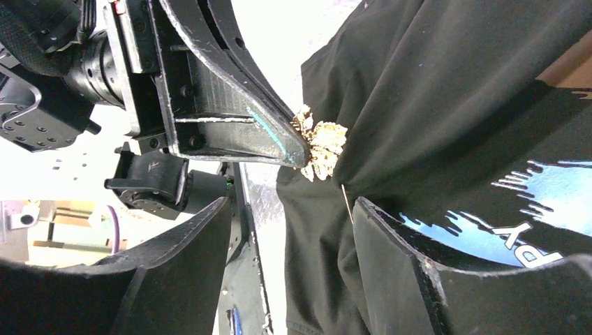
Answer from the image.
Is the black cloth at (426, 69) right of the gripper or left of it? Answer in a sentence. Aligning the TCP with the black cloth at (426, 69) requires a shift to the right.
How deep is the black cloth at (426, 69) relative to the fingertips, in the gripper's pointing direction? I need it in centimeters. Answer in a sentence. The approach depth from the fingertips to the black cloth at (426, 69) is about 6.3 cm.
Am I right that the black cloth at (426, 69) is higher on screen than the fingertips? Yes.
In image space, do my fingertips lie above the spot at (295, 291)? Yes.
